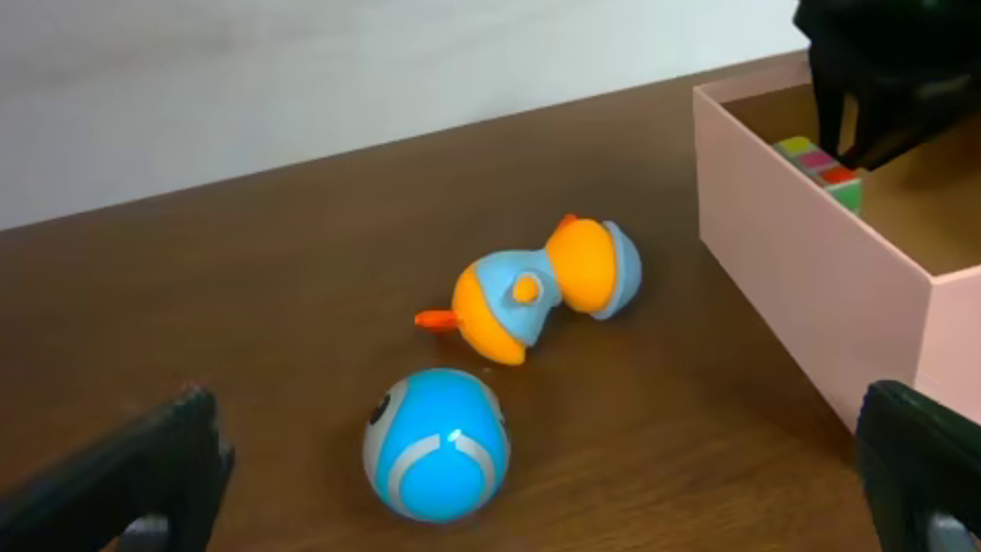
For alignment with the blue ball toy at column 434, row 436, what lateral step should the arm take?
left 42 mm
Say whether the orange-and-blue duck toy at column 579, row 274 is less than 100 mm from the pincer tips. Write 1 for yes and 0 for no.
0
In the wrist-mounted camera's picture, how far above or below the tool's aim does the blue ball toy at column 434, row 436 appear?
down 122 mm
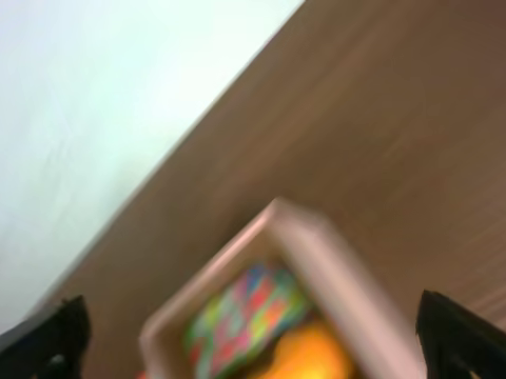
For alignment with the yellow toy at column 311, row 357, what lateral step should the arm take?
right 56 mm
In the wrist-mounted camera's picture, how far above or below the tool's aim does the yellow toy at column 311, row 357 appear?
down 175 mm
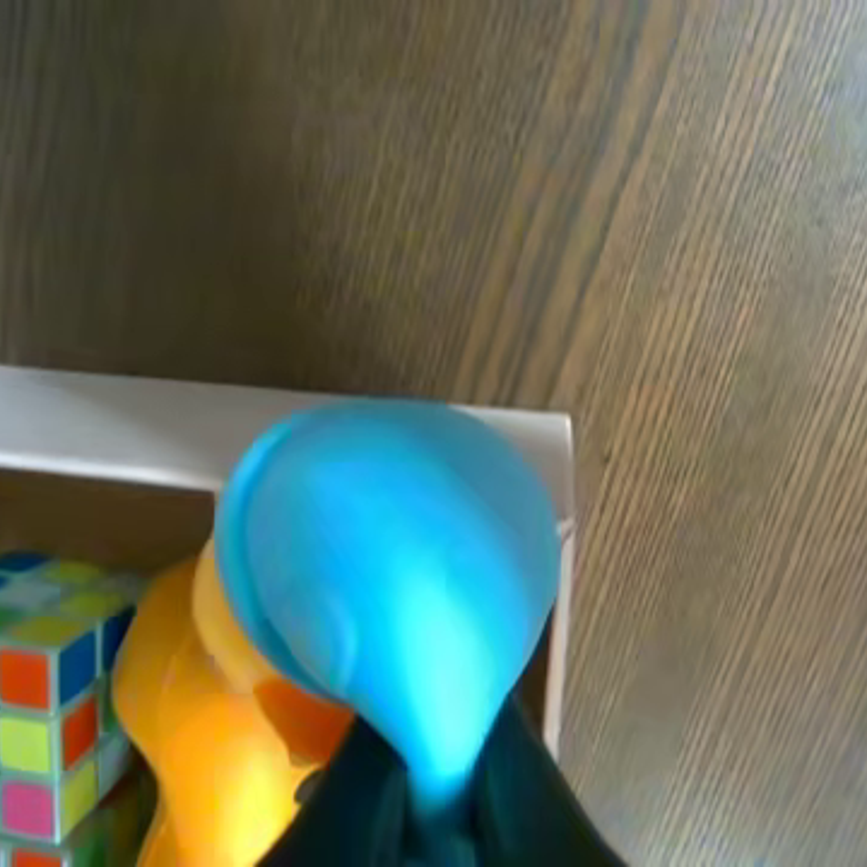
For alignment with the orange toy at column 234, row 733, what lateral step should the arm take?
left 46 mm
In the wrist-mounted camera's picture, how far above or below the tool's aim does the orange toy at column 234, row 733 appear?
down 63 mm
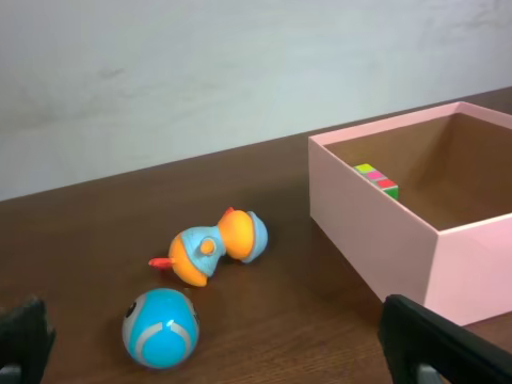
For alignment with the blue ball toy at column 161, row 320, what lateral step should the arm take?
left 40 mm
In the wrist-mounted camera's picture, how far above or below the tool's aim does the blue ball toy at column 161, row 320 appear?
down 121 mm
